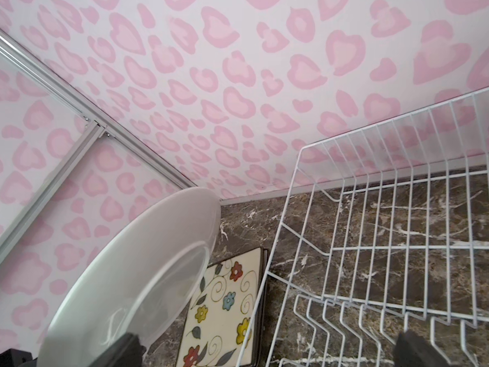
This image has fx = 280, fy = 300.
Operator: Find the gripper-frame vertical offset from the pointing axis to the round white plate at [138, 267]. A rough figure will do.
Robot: 5 cm down
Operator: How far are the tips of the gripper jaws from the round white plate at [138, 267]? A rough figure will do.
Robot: 14 cm
